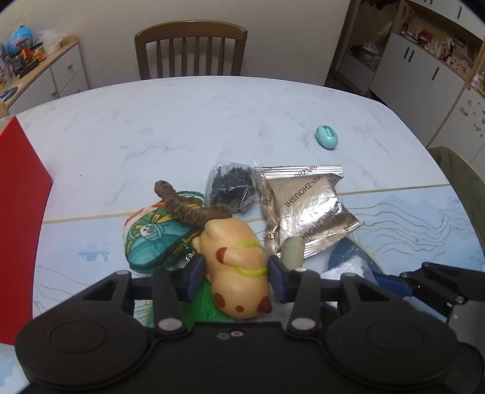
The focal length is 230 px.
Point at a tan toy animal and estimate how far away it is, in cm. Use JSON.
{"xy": [236, 271], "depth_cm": 14.2}
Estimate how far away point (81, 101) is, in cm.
31.9
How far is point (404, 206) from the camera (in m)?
0.255
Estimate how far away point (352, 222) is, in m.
0.190
